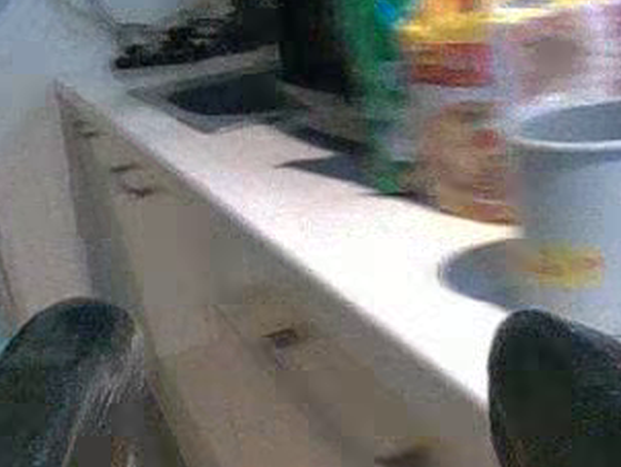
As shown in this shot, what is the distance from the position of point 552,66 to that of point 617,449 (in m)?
0.398

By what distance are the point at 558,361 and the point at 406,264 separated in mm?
348

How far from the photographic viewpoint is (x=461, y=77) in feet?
1.486

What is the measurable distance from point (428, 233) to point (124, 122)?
0.612 meters

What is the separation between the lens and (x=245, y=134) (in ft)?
2.804

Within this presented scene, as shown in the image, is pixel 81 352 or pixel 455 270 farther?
pixel 455 270

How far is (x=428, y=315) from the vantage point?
373 mm

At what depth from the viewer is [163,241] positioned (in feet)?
2.934

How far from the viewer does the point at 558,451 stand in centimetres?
8.4

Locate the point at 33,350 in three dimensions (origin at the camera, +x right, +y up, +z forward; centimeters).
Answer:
(-2.8, -1.2, 8.0)

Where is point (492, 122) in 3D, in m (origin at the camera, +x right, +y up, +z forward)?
(0.094, 0.058, 0.447)

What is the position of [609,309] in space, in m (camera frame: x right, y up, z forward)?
(0.112, -0.029, 0.322)

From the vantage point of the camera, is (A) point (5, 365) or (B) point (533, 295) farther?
(B) point (533, 295)

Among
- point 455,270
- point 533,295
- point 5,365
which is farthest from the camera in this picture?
point 455,270

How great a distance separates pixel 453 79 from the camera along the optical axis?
45.8 centimetres

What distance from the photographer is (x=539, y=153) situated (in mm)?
316

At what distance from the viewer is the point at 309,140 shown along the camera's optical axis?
804 mm

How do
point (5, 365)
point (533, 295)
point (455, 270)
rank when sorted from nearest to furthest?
point (5, 365), point (533, 295), point (455, 270)

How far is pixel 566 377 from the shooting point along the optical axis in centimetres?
8.4

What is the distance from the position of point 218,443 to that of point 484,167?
0.591 metres

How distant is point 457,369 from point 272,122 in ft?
1.940

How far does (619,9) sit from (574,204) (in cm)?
18.8
